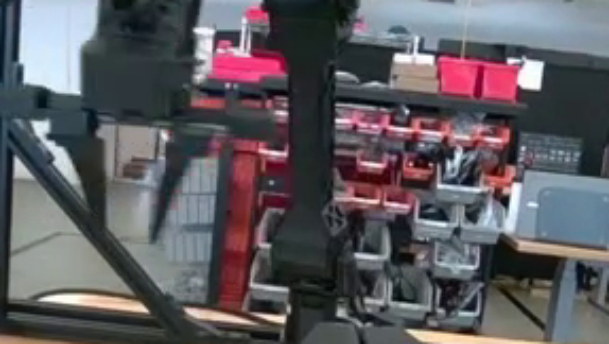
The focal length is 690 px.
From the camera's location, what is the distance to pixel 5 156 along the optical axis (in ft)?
2.475

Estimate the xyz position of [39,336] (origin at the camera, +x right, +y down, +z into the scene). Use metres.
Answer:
(-0.306, 0.189, 0.768)

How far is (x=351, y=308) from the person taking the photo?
0.757 m

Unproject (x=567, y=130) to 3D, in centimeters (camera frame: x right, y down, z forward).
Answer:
(169.3, -26.0, 449.1)

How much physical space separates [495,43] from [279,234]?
4647 mm

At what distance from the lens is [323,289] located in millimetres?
735

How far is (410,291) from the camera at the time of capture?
256.9 cm

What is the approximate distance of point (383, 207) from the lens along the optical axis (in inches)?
99.81

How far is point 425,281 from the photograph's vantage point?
8.401 feet

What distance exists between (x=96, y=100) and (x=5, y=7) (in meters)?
0.400

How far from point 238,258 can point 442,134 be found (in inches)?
42.27

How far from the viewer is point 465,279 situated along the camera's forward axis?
8.444 ft

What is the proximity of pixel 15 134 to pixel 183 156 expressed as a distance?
364 mm

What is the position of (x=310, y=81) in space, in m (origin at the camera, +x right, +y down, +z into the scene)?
(0.005, -0.085, 0.668)

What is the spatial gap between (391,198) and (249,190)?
0.723m

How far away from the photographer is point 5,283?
0.768 m

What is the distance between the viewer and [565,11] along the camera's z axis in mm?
5039
